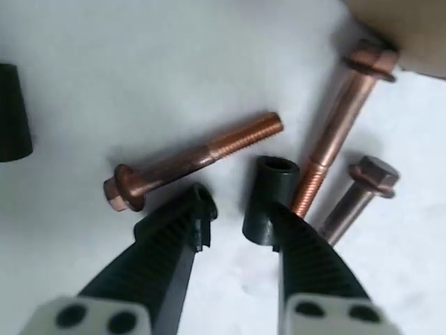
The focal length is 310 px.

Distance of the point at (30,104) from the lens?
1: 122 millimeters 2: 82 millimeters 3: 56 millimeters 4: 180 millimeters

1: 122 millimeters

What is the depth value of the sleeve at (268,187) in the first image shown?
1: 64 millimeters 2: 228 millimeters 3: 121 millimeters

3: 121 millimeters

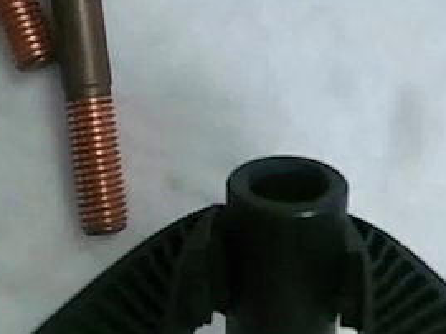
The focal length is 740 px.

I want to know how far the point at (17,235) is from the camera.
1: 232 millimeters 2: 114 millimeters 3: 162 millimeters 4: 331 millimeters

3: 162 millimeters

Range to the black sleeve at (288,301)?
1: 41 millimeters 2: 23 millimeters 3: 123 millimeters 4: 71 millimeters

3: 123 millimeters

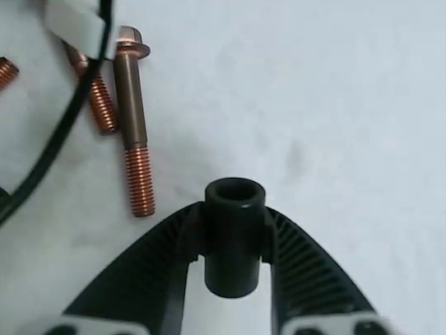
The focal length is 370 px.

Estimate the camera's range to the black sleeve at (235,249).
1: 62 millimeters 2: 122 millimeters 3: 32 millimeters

2: 122 millimeters

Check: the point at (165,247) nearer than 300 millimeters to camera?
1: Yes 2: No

1: Yes

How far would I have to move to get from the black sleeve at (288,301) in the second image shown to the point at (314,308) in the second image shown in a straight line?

5 millimeters

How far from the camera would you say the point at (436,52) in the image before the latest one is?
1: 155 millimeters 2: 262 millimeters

1: 155 millimeters

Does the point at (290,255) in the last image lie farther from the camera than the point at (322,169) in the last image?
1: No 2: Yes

1: No

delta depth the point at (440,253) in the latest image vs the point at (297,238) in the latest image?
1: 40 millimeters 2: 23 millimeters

1: 40 millimeters

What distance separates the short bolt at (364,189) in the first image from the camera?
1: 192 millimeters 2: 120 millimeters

2: 120 millimeters

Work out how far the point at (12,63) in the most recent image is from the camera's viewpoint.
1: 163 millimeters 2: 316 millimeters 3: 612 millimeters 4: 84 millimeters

1: 163 millimeters

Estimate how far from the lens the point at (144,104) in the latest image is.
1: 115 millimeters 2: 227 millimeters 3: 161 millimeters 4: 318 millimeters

3: 161 millimeters

